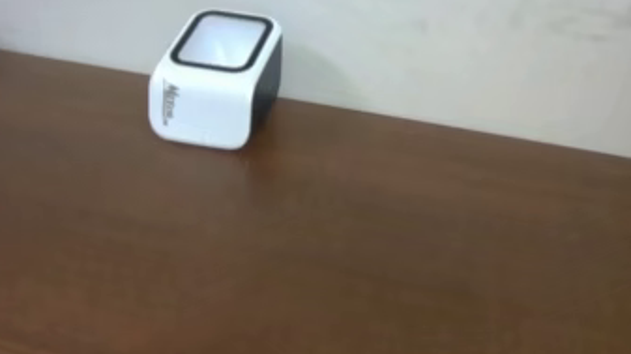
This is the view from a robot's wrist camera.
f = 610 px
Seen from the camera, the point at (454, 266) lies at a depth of 41.0 centimeters.
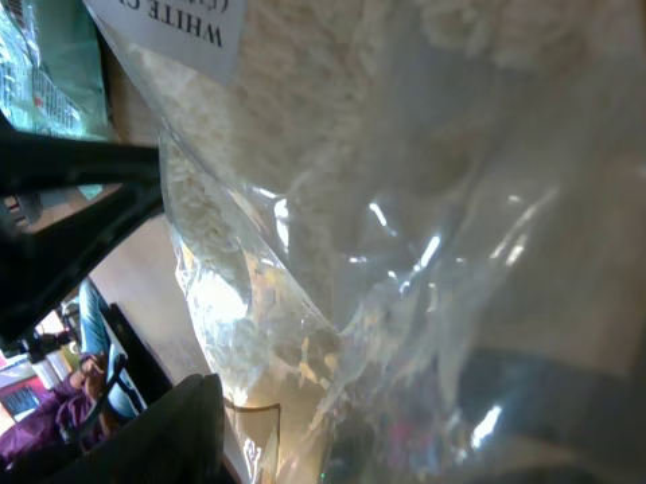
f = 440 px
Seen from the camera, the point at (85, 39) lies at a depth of 19.3 centimeters.
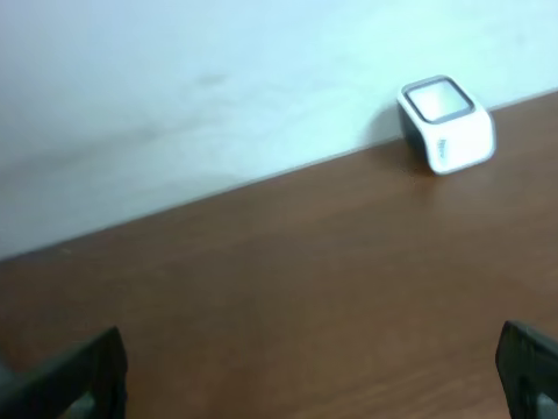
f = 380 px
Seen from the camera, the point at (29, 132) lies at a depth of 57.3 centimeters.
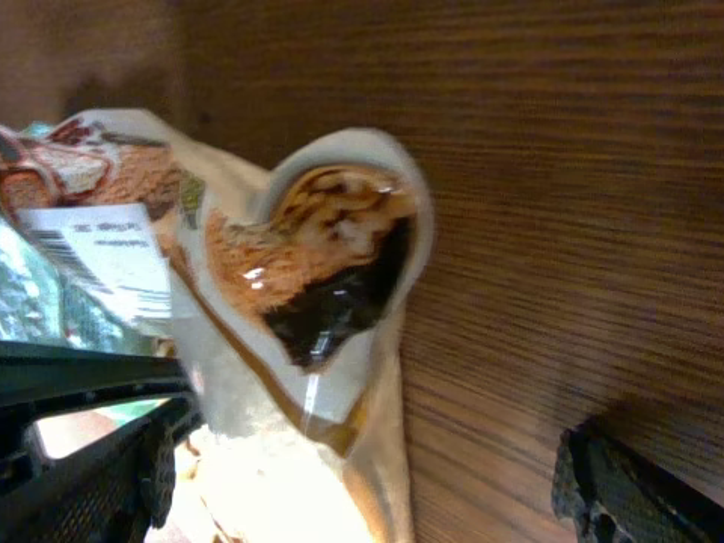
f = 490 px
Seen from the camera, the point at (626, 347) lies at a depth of 8.4 centimeters.
